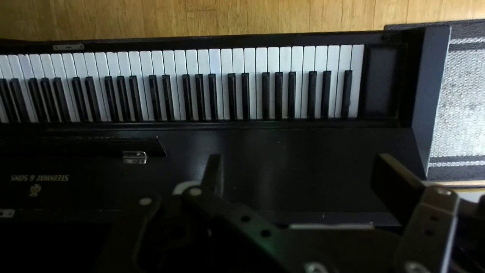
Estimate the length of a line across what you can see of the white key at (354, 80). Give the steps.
Real size ≈ 14.4 cm
Edges: (351, 117), (358, 44)
Size in the image = √((358 - 351)² + (117 - 44)²) = 73 px
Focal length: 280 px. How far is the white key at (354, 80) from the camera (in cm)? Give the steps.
Distance from the camera = focal length × real size / size in the image = 280 × 14.4 / 73 = 55.2 cm
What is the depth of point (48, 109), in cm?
61.0
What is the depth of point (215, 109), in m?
0.592
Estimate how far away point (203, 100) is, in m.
0.588
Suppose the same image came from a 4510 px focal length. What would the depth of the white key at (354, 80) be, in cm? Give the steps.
Distance from the camera = focal length × real size / size in the image = 4510 × 14.4 / 73 = 889.6 cm
